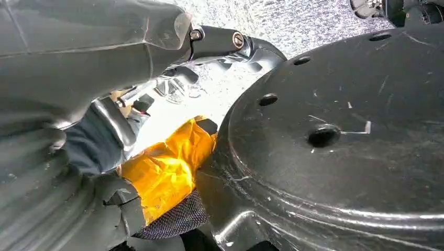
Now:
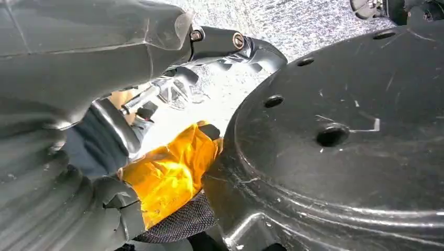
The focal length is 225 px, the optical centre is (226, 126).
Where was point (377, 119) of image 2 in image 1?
[368, 121]
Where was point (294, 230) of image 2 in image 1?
[283, 229]
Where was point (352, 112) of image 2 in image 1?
[344, 114]
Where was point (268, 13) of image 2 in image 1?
[268, 9]
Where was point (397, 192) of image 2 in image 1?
[384, 194]
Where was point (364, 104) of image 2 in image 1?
[357, 106]
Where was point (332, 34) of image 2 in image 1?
[330, 33]
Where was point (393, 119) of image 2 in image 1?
[384, 122]
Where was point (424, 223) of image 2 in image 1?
[408, 225]
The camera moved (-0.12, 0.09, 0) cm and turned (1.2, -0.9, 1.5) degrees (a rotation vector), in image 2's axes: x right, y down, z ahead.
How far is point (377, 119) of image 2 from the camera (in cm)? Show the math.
In image 1: (368, 121)
Lens distortion: small
Corrected for the turn = (368, 121) rotated by (-1.2, 0.9, -1.5) degrees = (373, 122)
Parallax in x = 373 − 377 = -4 px, too small to triangulate
Estimated depth ≈ 6.5 cm
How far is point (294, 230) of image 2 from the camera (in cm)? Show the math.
In image 1: (283, 229)
Lens distortion: small
Corrected for the turn = (283, 229) rotated by (-1.2, 0.9, -1.5) degrees = (290, 234)
Parallax in x = 290 − 294 = -4 px, too small to triangulate
Estimated depth ≈ 6.0 cm
